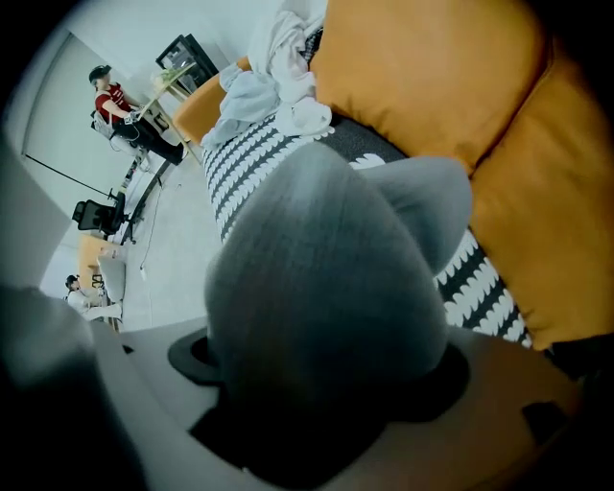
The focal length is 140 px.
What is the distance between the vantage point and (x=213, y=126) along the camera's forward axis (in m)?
0.37

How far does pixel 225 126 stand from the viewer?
0.26 meters

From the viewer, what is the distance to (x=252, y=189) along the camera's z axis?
24.1 cm

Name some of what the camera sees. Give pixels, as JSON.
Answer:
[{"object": "cloth", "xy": [325, 277]}]

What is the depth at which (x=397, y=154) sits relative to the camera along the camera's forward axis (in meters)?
0.15

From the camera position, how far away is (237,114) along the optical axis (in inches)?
9.80
